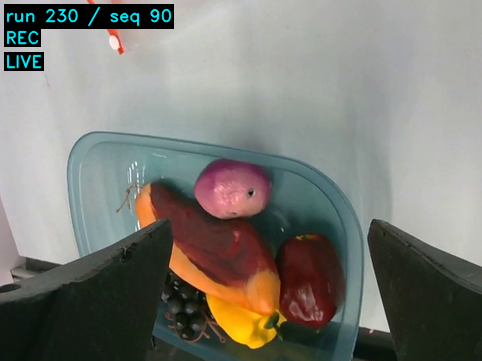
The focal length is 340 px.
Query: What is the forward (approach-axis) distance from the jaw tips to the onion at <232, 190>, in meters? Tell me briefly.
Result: Estimated 0.115 meters.
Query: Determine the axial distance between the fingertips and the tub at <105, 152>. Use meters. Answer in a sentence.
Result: The tub at <105, 152> is 0.206 meters ahead.
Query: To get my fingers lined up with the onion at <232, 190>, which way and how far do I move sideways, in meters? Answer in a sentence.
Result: I'd say 0.034 meters to the left.
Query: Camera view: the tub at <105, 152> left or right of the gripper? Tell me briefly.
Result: left
